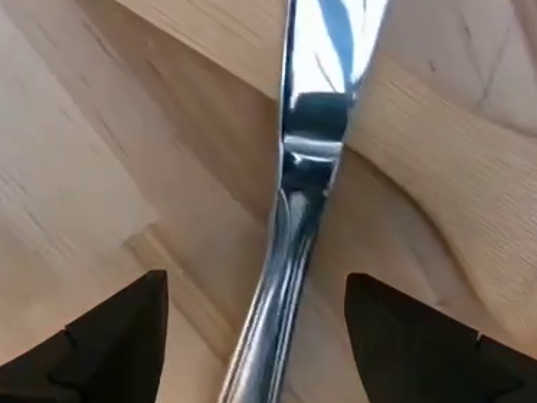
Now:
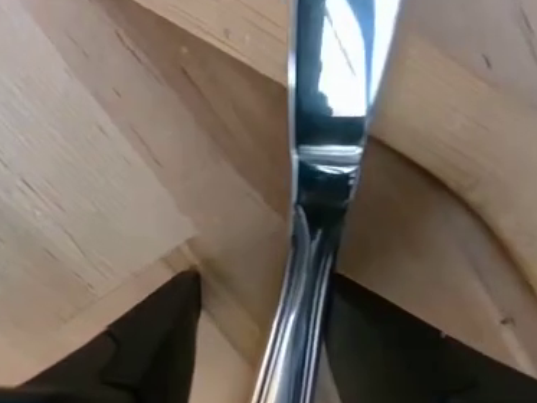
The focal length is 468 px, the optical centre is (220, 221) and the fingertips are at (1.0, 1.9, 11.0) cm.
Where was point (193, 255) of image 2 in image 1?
[156, 240]
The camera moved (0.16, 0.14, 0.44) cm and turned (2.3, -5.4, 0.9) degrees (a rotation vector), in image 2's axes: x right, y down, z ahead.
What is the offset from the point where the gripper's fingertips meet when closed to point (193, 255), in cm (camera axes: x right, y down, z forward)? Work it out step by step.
Same point in image 1: (156, 240)
Lens distortion: small
With the camera's turn undone = (156, 240) rotated by (-2.3, 5.4, -0.9) degrees = (201, 259)
Parallax in x = 201 − 193 = 8 px, too small to triangulate
Estimated depth ≈ 9.1 cm
Right of the camera = (x − centre x) × depth / focal length = (193 − 220) × 9.1 / 468 = -0.5 cm
Down from the camera = (y − centre y) × depth / focal length = (255 − 221) × 9.1 / 468 = 0.7 cm
From the fingertips = (right, down, depth) − fingertips = (-0.5, 0.7, 9.1) − (1.0, 1.9, 11.0) = (-1.5, -1.2, -1.9) cm
Between the fingers? no
